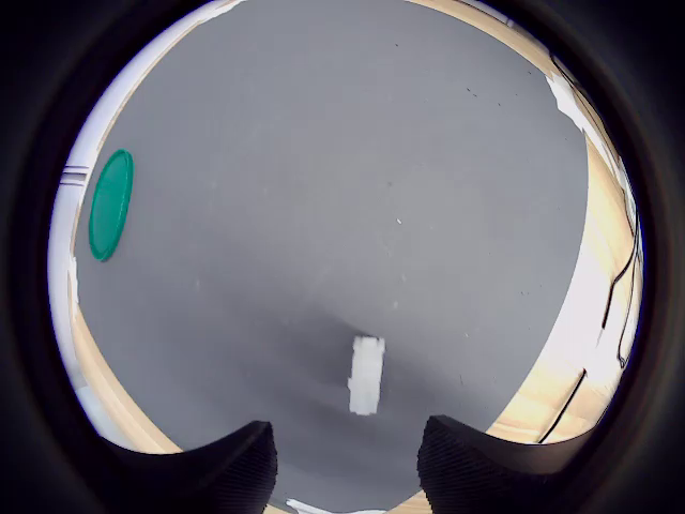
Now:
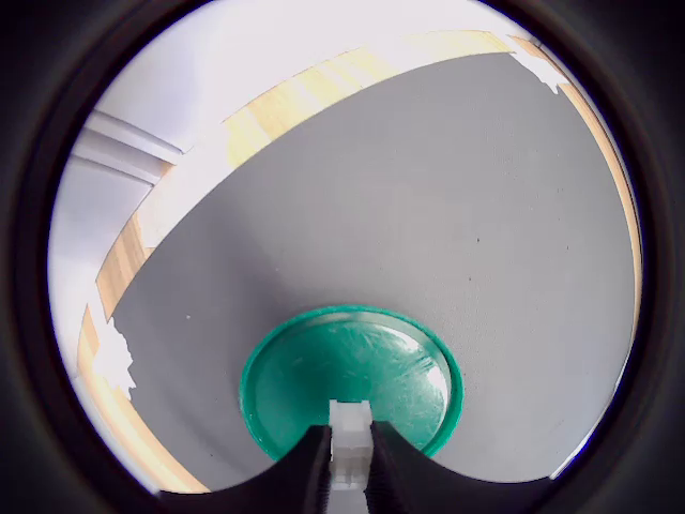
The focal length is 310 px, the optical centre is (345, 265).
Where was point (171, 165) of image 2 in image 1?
[86, 175]
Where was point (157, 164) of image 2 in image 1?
[82, 177]
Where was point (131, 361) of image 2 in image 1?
[75, 268]
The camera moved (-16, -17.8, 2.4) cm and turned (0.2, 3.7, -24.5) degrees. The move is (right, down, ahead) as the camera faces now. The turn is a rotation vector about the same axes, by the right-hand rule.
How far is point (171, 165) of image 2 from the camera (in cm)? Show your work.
Match in image 1: (86, 175)
Lens distortion: too large to triangulate
Estimated depth ≈ 11.1 cm
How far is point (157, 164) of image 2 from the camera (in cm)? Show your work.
Match in image 1: (82, 177)
Lens distortion: too large to triangulate
Estimated depth ≈ 10.3 cm
